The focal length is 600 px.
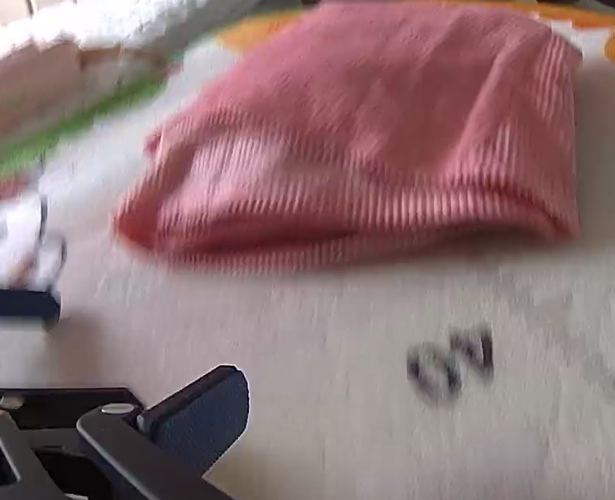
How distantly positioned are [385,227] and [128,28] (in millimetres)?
853

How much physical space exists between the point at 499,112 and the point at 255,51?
0.501 ft

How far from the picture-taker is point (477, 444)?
0.543ft

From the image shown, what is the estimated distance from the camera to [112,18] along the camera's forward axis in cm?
108.5

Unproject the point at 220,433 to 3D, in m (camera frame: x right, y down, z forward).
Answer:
(-0.019, 0.038, 0.121)

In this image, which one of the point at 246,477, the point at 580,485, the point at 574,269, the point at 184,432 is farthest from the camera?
the point at 574,269

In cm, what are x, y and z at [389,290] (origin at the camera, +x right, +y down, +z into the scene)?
(3.2, 1.6, 23.1)

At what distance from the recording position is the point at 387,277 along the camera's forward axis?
238 millimetres

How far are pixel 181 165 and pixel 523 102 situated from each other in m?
0.165

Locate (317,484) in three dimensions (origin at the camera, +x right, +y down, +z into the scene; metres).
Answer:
(0.001, 0.070, 0.171)

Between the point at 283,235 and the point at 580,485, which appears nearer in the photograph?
the point at 580,485

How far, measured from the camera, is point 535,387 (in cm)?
17.5

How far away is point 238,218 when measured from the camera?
0.253 meters

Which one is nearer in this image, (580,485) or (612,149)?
(580,485)

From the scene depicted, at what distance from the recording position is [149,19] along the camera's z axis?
93.4 centimetres

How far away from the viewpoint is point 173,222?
0.900ft

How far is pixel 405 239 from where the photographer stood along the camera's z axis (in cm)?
23.4

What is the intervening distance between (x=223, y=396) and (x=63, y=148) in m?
0.488

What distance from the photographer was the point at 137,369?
236mm

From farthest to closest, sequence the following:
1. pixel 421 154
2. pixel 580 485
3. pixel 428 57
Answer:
1. pixel 428 57
2. pixel 421 154
3. pixel 580 485

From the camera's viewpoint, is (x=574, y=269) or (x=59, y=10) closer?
(x=574, y=269)

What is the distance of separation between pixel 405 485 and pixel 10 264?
0.942 feet

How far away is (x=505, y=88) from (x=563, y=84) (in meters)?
0.035
